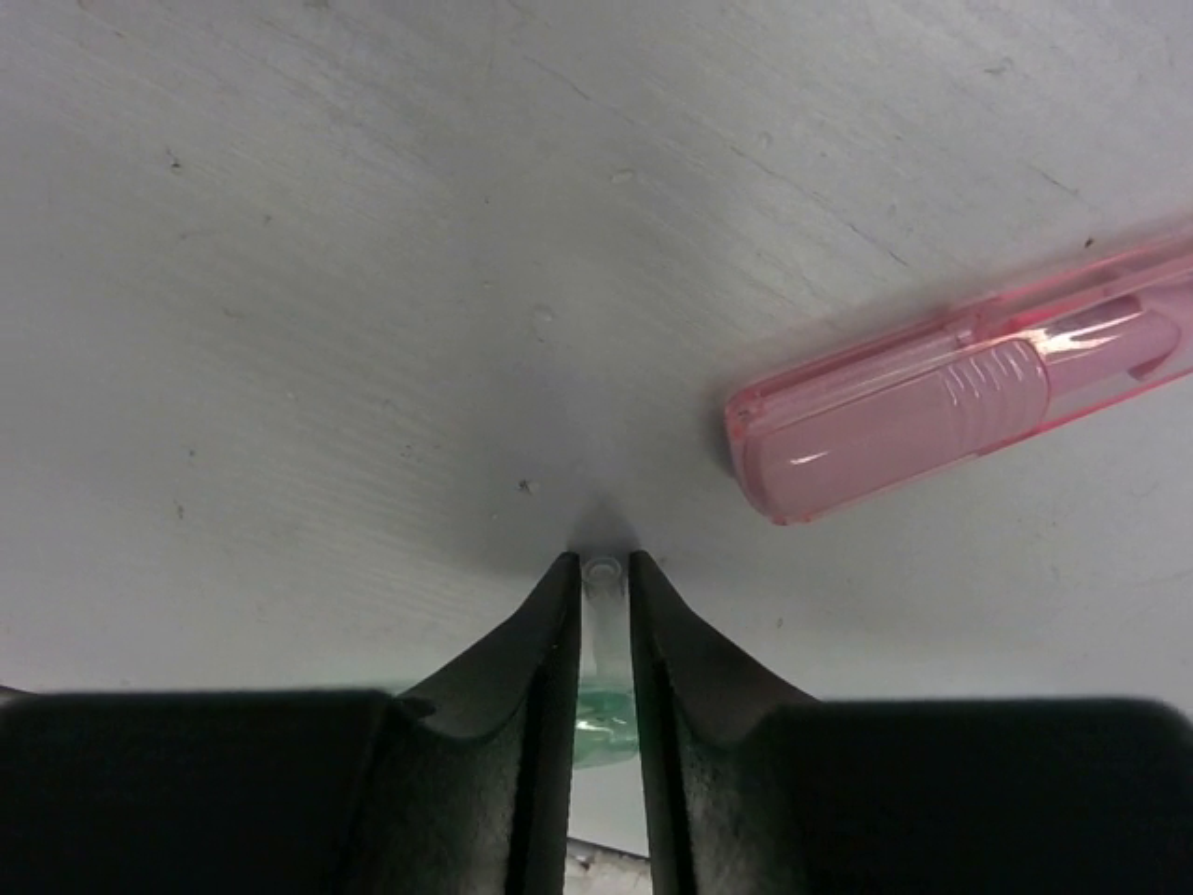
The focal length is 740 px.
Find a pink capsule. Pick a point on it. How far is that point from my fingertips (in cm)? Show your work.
Where the fingertips would meet: at (604, 547), depth ≈ 14.9 cm
Pink capsule: at (951, 401), depth ≈ 11.5 cm
Forward = object depth − fingertip depth = 11.5 − 14.9 = -3.4 cm
Right of the fingertips ≈ 5.5 cm
Down from the fingertips ≈ -2.7 cm
Total distance = √(forward² + right² + down²) = √((-3.4)² + 5.5² + (-2.7)²) = 7.0 cm
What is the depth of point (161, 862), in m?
0.030
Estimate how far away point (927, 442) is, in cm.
12.0
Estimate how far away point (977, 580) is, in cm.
15.3
